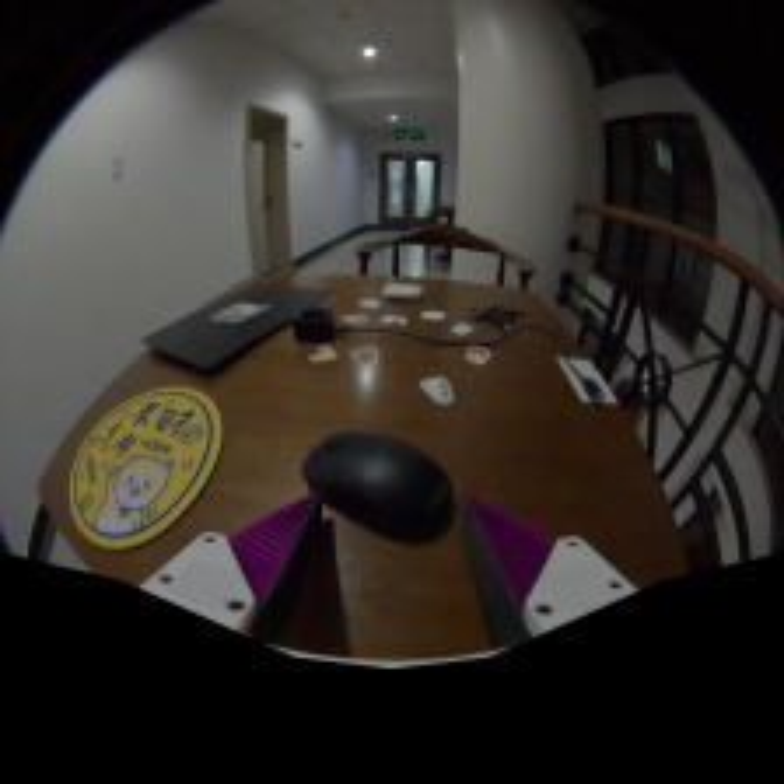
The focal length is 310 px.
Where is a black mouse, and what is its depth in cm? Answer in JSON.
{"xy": [386, 484], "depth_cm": 18.2}
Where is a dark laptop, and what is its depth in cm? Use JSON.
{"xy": [197, 341], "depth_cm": 38.5}
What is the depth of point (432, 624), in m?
0.14
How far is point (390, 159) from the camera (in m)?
5.06
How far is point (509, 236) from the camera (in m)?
1.27
